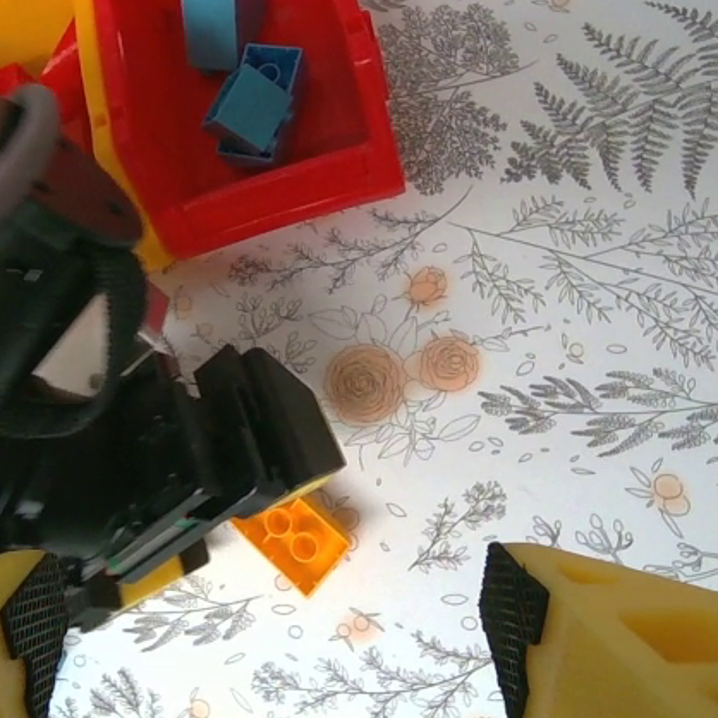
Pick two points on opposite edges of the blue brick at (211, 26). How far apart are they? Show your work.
True size ≈ 4.4 cm
Endpoints: (184, 26), (261, 26)
Size in pixels = 261 − 184 = 77 px
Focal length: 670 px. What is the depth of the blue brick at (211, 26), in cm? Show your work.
Depth = focal length × true size / size in pixels = 670 × 4.4 / 77 = 38.3 cm
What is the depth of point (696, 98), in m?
0.308
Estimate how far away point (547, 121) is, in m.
0.327
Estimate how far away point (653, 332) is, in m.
0.295
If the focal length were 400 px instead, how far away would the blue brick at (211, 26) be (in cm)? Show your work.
Depth = focal length × true size / size in pixels = 400 × 4.4 / 77 = 22.9 cm
